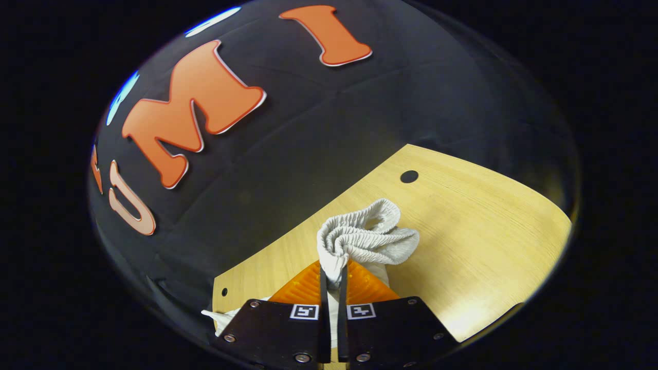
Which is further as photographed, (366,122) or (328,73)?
(366,122)

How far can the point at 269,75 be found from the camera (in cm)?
30.6

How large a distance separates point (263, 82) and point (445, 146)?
2.018 ft

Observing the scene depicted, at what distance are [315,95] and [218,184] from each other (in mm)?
395

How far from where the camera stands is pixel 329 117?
42.2 cm

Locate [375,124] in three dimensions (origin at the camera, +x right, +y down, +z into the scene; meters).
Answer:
(0.142, -0.233, 0.471)

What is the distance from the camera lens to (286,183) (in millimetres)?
449

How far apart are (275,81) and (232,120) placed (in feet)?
0.525

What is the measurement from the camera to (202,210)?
15.55 inches

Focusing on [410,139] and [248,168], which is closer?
[248,168]

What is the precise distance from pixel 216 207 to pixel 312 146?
353 millimetres

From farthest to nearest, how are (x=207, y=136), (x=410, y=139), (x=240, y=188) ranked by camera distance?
(x=410, y=139)
(x=240, y=188)
(x=207, y=136)

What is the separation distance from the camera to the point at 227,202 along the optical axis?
41.5 centimetres

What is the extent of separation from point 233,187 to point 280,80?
0.355 metres

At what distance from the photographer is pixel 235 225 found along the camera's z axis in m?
0.442

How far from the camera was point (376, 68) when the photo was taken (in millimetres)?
371

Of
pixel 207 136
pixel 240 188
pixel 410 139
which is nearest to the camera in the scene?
pixel 207 136

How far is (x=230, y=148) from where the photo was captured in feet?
1.209

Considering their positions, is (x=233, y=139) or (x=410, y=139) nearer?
(x=233, y=139)

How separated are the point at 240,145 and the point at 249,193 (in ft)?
0.507

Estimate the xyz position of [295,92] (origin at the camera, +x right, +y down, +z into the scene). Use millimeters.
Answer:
(-91, -294, 363)

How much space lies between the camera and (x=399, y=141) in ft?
1.688

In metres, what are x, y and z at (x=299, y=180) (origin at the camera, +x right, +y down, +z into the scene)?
(-0.085, -0.029, 0.458)
